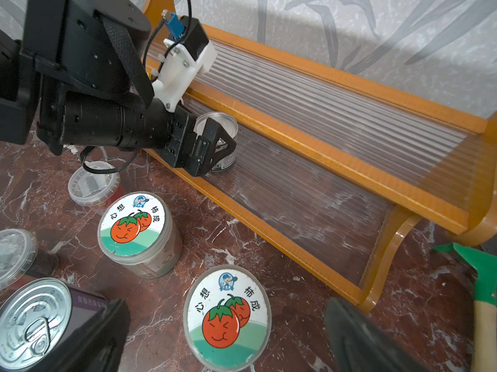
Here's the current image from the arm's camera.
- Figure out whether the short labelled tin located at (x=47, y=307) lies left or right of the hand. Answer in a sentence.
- In the photo, the short labelled tin located at (x=47, y=307) is found to the left of the gripper.
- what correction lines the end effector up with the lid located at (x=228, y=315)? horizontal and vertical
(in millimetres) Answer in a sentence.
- The alignment correction needed for the lid located at (x=228, y=315) in the gripper's own frame is 0mm to the right and 101mm down.
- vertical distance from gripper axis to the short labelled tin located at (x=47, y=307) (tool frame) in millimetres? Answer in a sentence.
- In the gripper frame, the vertical correction needed to align with the short labelled tin located at (x=47, y=307) is 107mm down.
